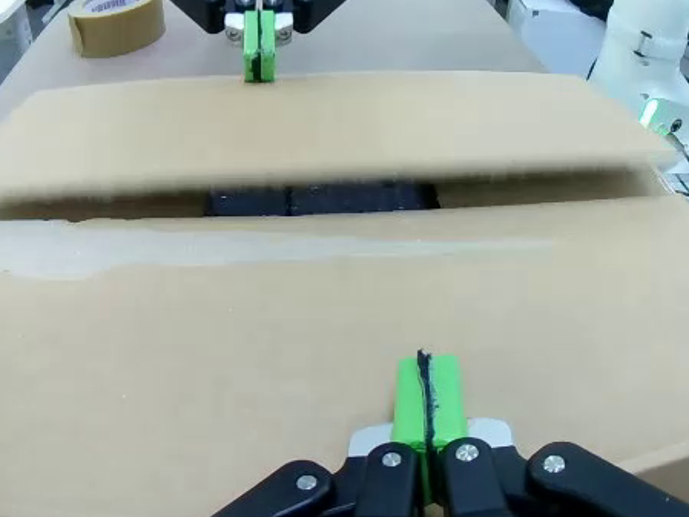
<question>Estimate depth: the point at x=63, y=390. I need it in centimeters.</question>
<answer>About 15.1 centimeters</answer>
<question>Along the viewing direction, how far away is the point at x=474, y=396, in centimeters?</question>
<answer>About 15.5 centimeters</answer>
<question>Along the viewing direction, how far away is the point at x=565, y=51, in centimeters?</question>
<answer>About 189.0 centimeters</answer>
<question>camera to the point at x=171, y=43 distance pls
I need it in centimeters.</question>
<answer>About 56.0 centimeters</answer>
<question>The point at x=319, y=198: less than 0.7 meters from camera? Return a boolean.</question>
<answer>True</answer>
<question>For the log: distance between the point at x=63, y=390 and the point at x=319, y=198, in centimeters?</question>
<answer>About 16.5 centimeters</answer>
